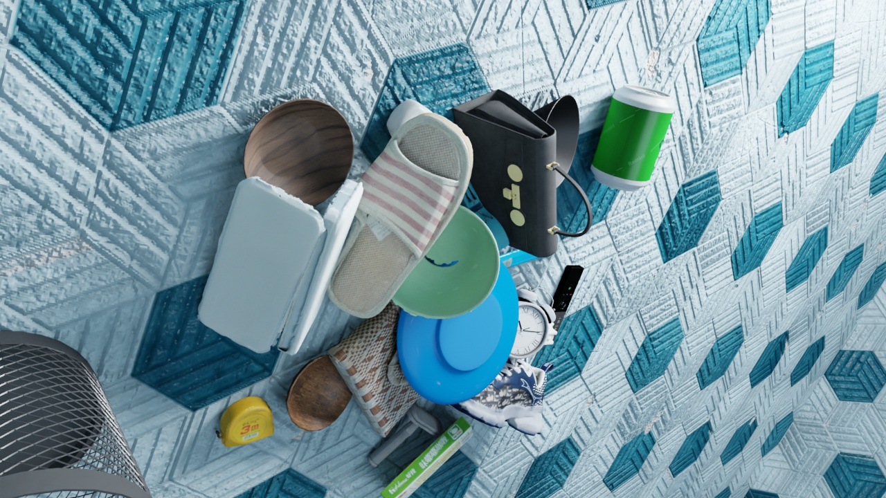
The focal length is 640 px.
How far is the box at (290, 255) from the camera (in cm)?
67.9
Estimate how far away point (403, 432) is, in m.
0.95
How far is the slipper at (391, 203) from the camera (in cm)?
71.5
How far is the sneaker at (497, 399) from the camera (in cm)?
102.6
